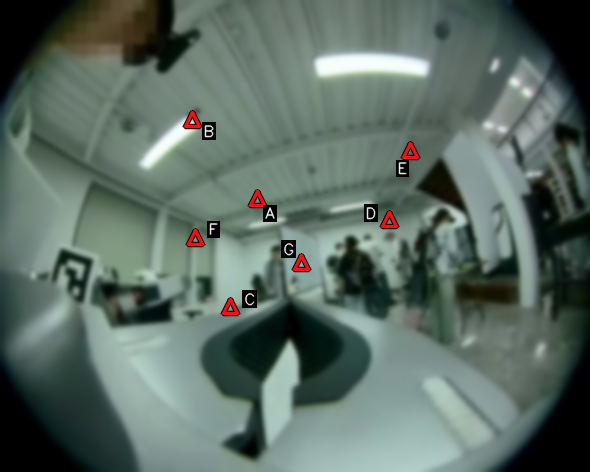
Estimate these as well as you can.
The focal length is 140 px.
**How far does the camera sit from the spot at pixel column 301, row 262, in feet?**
6.0 feet

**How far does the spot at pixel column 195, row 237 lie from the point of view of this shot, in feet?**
10.2 feet

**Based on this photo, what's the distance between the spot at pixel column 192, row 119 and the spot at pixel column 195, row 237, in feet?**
9.7 feet

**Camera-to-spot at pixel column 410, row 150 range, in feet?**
6.3 feet

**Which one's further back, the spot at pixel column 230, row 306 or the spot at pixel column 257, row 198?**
the spot at pixel column 230, row 306

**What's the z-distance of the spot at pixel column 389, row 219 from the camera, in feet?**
12.9 feet

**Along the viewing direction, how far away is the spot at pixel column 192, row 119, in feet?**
3.1 feet

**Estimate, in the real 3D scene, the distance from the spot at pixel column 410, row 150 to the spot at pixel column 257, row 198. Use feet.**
11.0 feet

